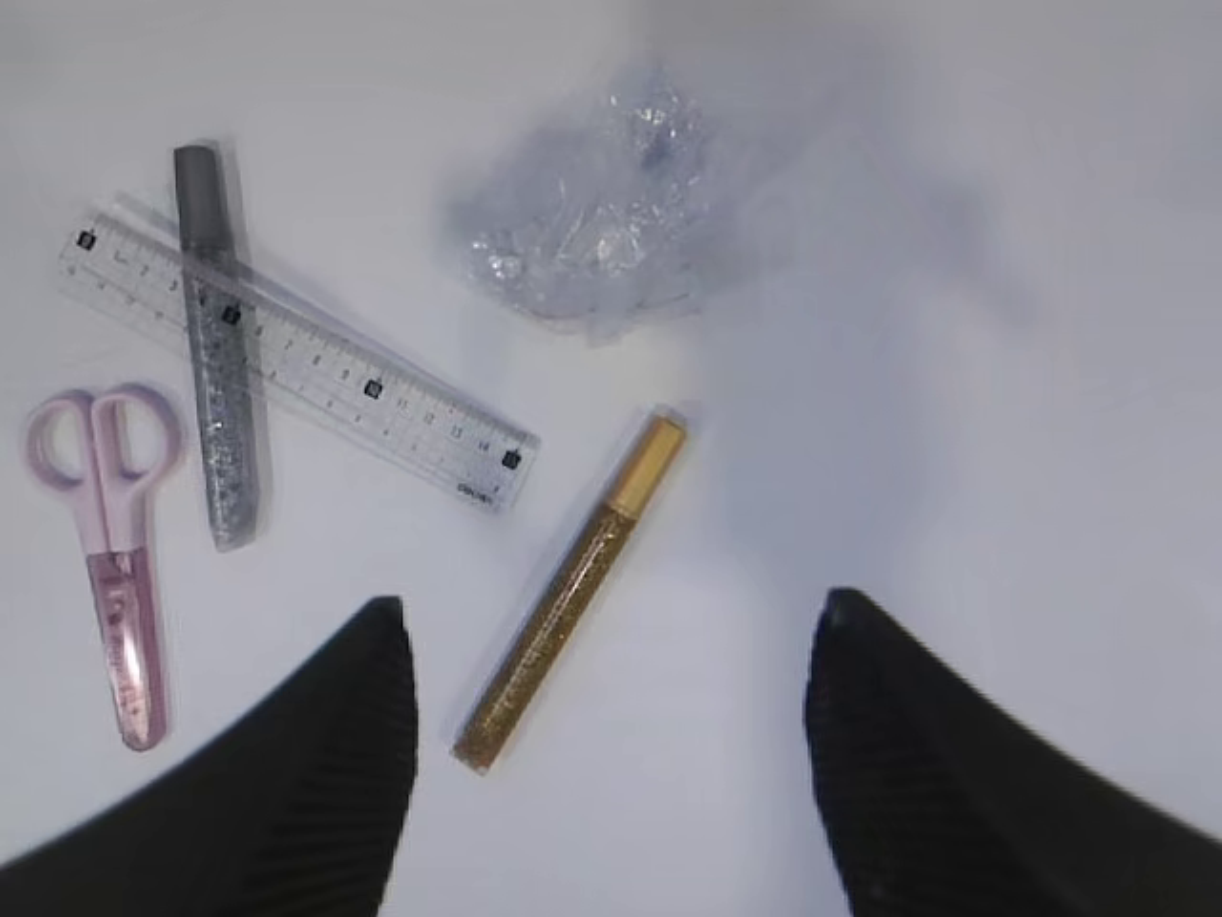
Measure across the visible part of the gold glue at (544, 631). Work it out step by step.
Physical size ≈ 13.1 cm
Endpoints: (466, 762), (674, 415)
Size in pixels = √((674 - 466)² + (762 - 415)²) = 405 px
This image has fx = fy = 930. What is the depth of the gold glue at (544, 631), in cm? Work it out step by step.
Distance = focal length · physical size / size in pixels = 930 · 13.1 / 405 = 30.1 cm
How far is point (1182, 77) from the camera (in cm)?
27.7
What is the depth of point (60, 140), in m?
0.316
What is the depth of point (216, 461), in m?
0.305
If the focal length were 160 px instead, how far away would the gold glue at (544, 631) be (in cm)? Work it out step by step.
Distance = focal length · physical size / size in pixels = 160 · 13.1 / 405 = 5.2 cm
